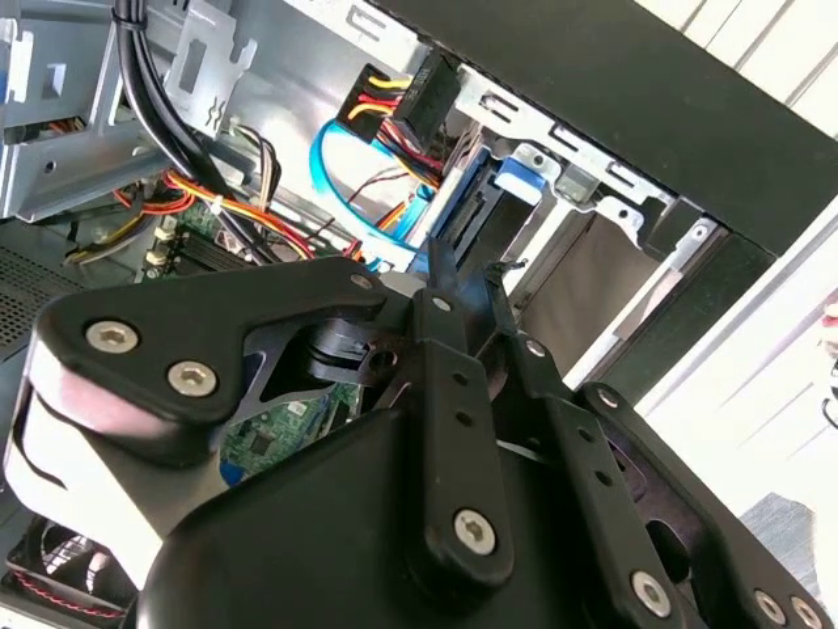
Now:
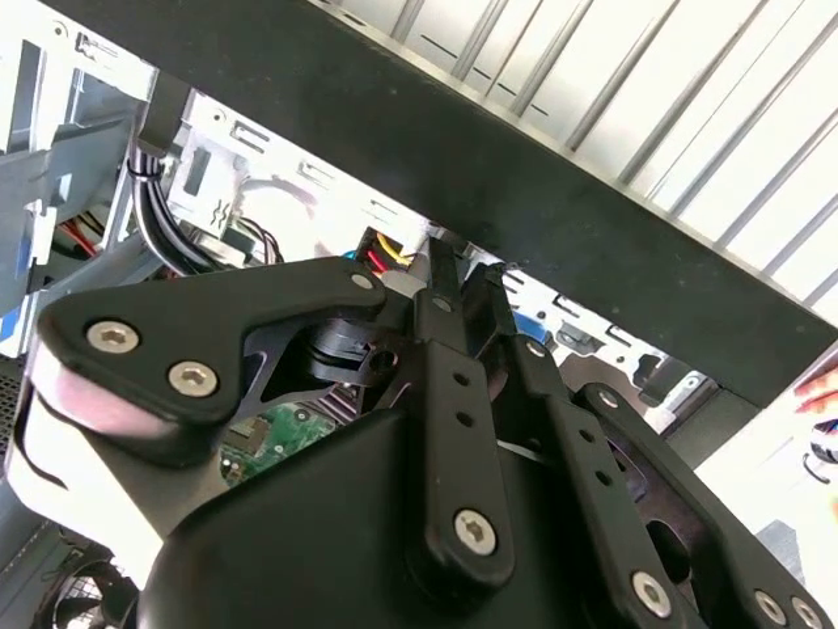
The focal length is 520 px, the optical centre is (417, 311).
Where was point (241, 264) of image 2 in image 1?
[239, 185]
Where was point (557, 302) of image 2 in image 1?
[553, 133]
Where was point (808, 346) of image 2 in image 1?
[827, 182]
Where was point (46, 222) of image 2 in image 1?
[21, 47]
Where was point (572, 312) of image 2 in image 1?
[570, 145]
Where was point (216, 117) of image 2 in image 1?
out of view
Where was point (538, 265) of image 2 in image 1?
[534, 81]
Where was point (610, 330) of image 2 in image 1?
[611, 168]
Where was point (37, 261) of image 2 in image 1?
[13, 97]
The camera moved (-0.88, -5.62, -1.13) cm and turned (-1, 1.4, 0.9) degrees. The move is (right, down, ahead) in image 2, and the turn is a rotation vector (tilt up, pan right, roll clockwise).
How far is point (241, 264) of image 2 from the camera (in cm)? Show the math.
Match in image 1: (239, 185)
Lens distortion: small
With the camera's turn undone = (239, 185) rotated by (1, -1.4, -0.9) degrees = (222, 177)
Disparity in y = 177 − 264 = -87 px
Pixels from centre = 177 − 311 = -134 px
Depth = (focal length × move down − pixels from centre × move ahead) / disparity = (520 × (-5.62) − (-134) × (-1.13)) / (-87) = (-2922.4 − 151.42) / (-87) = -3073.82 / (-87) = 35.3 cm
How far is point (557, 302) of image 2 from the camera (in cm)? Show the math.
Match in image 1: (553, 133)
Lens distortion: small
With the camera's turn undone = (553, 133) rotated by (1, -1.4, -0.9) degrees = (537, 122)
Disparity in y = 122 − 302 = -180 px
Pixels from centre = 122 − 311 = -189 px
Depth = (focal length × move down − pixels from centre × move ahead) / disparity = (520 × (-5.62) − (-189) × (-1.13)) / (-180) = (-2922.4 − 213.57) / (-180) = -3135.97 / (-180) = 17.4 cm
